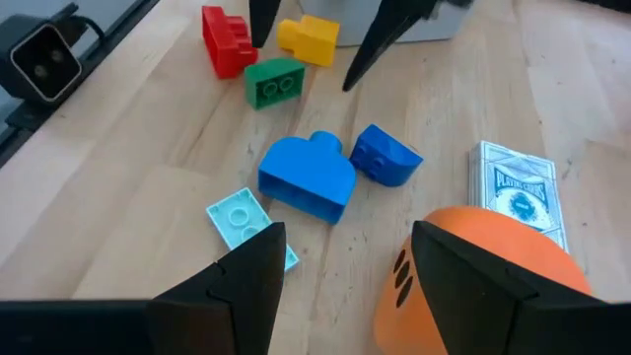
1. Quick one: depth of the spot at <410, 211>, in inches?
9.8 inches
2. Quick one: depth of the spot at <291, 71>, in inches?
10.4 inches
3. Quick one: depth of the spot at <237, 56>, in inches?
10.9 inches
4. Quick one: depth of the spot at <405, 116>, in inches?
11.8 inches
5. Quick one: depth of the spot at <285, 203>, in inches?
9.3 inches
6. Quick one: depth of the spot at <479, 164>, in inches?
10.4 inches
